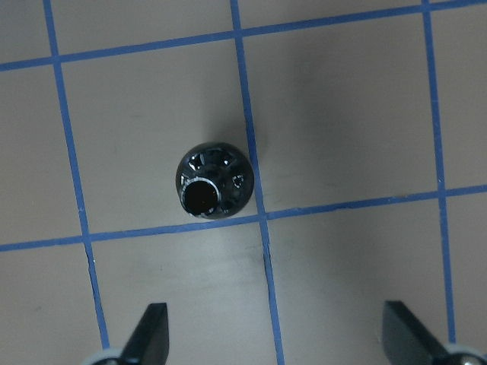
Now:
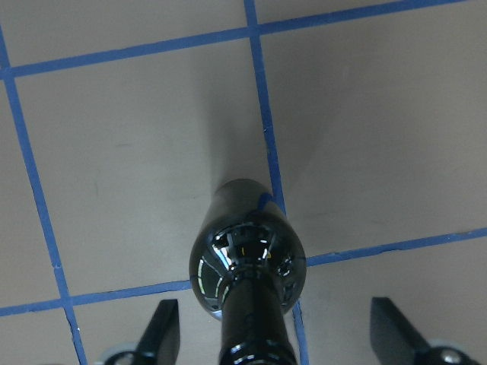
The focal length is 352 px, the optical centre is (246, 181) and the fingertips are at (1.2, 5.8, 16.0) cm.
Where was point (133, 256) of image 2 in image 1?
[140, 203]
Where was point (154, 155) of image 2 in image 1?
[159, 124]
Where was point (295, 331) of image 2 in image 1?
[265, 272]
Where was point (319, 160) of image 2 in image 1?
[285, 134]
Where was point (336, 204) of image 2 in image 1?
[299, 168]
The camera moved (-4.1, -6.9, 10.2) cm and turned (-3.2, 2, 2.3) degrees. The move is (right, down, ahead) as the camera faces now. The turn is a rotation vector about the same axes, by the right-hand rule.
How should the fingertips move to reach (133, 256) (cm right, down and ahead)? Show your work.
Same point in image 1: (140, 203)
Lens distortion: small
Without the rotation = (140, 203) rotated by (3.2, -2, -2.3) degrees = (127, 188)
Shift in y = 188 - 256 = -68 px
Pixels from centre = 188 - 181 = 7 px
Depth = (focal length × move down - pixels from centre × move ahead) / shift = (352 × (-6.9) - 7 × 10.2) / (-68) = (-2428.8 - 71.4) / (-68) = -2500.2 / (-68) = 36.8 cm
Right of the camera = (x - centre x) × depth / focal length = (133 - 246) × 36.8 / 352 = -11.8 cm
Down from the camera = (y - centre y) × depth / focal length = (256 - 181) × 36.8 / 352 = 7.8 cm
From the fingertips = (right, down, depth) - fingertips = (-11.8, 7.8, 36.8) - (1.2, 5.8, 16.0) = (-13.0, 2.0, 20.8) cm
Between the fingers? no
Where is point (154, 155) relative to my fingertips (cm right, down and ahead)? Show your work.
Same point in image 1: (159, 124)
Lens distortion: small
Without the rotation = (159, 124) rotated by (3.2, -2, -2.3) degrees = (142, 107)
Shift in y = 107 - 155 = -48 px
Pixels from centre = 107 - 181 = -74 px
Depth = (focal length × move down - pixels from centre × move ahead) / shift = (352 × (-6.9) - (-74) × 10.2) / (-48) = (-2428.8 - (-754.8)) / (-48) = -1674 / (-48) = 34.9 cm
Right of the camera = (x - centre x) × depth / focal length = (154 - 246) × 34.9 / 352 = -9.1 cm
Down from the camera = (y - centre y) × depth / focal length = (155 - 181) × 34.9 / 352 = -2.6 cm
From the fingertips = (right, down, depth) - fingertips = (-9.1, -2.6, 34.9) - (1.2, 5.8, 16.0) = (-10.3, -8.4, 18.9) cm
Between the fingers? no
